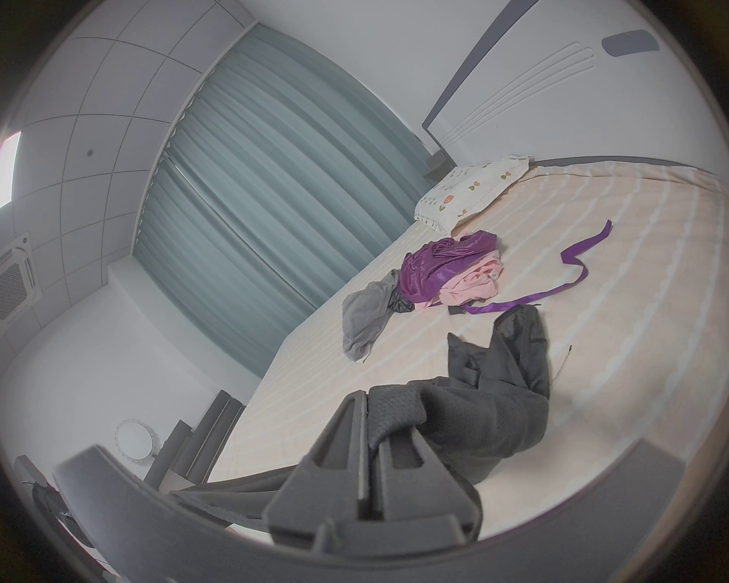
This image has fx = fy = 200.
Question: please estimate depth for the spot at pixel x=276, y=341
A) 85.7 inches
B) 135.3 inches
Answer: A)

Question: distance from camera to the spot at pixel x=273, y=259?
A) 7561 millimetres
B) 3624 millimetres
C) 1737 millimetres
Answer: C)

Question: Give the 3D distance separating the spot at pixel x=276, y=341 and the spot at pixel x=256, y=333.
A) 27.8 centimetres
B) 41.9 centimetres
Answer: A)

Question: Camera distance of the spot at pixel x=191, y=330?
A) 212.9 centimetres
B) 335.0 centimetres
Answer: A)

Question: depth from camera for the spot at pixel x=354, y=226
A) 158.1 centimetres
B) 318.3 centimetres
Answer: A)

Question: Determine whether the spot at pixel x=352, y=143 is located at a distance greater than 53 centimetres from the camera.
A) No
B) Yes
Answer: B)

